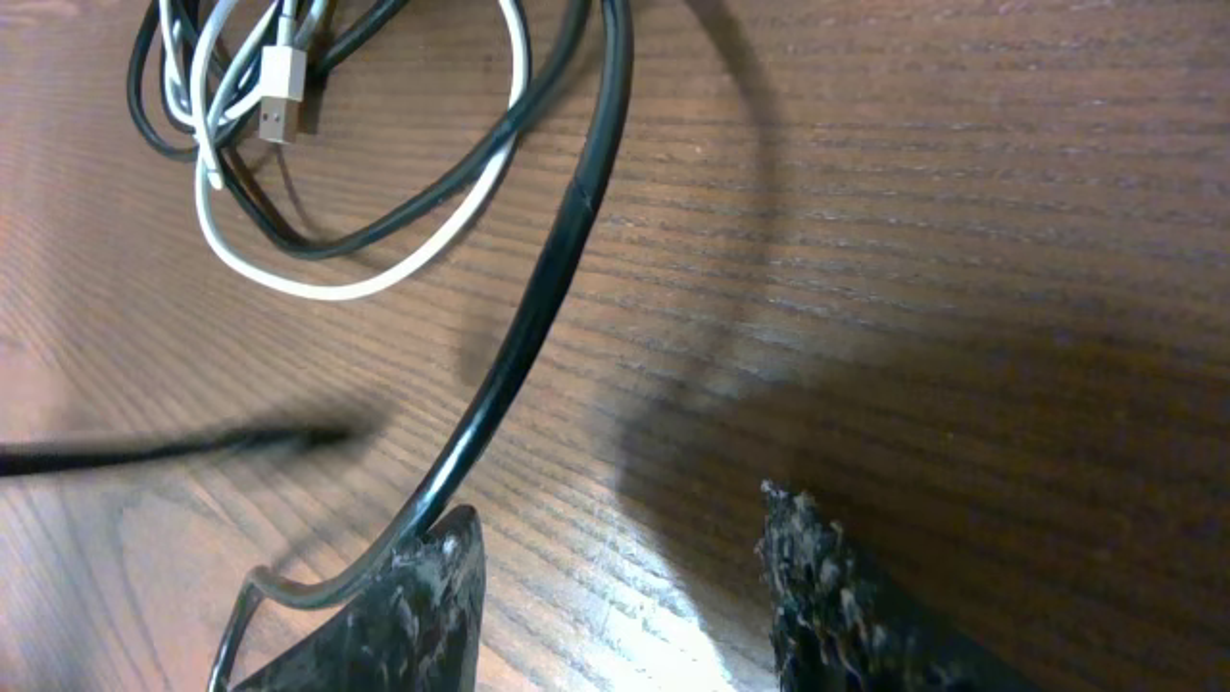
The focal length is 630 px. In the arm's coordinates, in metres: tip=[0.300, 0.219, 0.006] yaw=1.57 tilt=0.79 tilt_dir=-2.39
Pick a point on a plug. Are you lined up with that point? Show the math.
Plug: at (283, 60)
Spot straight below the gripper: (666, 552)
Gap right in the image ≈ -0.114 m
Gap up in the image ≈ 0.122 m
Image right, in the arm's axes = (cos(yaw), sin(yaw)) = (cos(1.57), sin(1.57)) = (0.001, 1.000)
Image up, in the arm's axes = (-sin(yaw), cos(yaw)) = (-1.000, 0.001)
Move = gap right × image right + gap up × image up = -0.114 × (0.001, 1.000) + 0.122 × (-1.000, 0.001) = (-0.122, -0.114) m
New position = tip + move = (0.300, 0.219) + (-0.122, -0.114) = (0.178, 0.105) m
Distance to move = √((-0.122)² + (-0.114)²) = 0.167 m
Lined up (within 0.02 m)? 0.167 ≥ 0.02, so no
